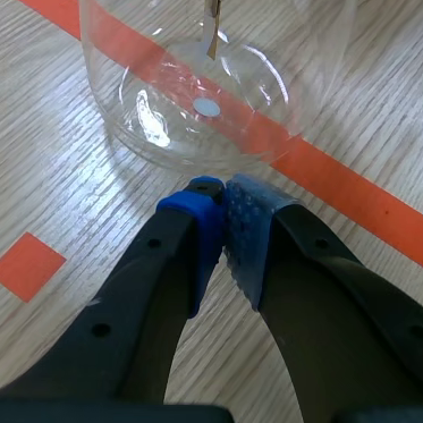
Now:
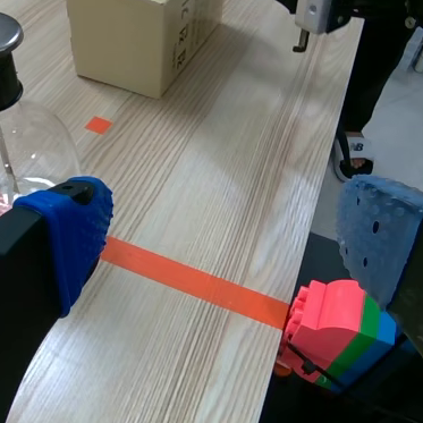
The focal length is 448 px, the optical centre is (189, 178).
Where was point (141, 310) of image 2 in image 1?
hidden
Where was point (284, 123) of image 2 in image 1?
out of view
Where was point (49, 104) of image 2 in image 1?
out of view
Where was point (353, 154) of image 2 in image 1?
out of view
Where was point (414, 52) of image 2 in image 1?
out of view
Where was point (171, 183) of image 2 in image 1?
out of view
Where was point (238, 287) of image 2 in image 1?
out of view
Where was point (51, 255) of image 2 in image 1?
on the gripper
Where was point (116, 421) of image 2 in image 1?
out of view
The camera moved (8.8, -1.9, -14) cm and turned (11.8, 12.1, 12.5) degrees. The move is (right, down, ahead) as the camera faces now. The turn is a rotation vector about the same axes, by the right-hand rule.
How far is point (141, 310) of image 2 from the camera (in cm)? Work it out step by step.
Match in image 1: hidden, so can't triangulate
Estimated depth ≈ 29.3 cm
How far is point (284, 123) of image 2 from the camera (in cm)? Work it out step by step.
Match in image 1: out of view, so can't triangulate
Estimated depth ≈ 42.9 cm
